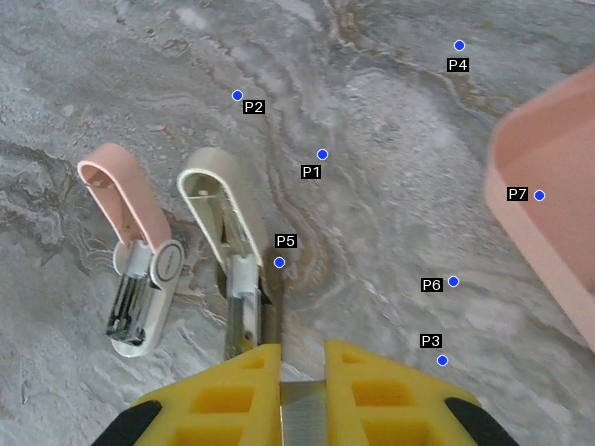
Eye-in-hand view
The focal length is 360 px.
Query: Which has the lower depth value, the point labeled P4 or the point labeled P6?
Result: The point labeled P6
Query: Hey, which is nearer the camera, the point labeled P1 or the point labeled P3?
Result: The point labeled P3
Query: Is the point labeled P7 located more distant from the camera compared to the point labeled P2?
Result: No
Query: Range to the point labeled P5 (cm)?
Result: 19.2 cm
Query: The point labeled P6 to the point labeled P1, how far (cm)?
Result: 9.6 cm
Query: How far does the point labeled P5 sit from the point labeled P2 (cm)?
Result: 11.5 cm
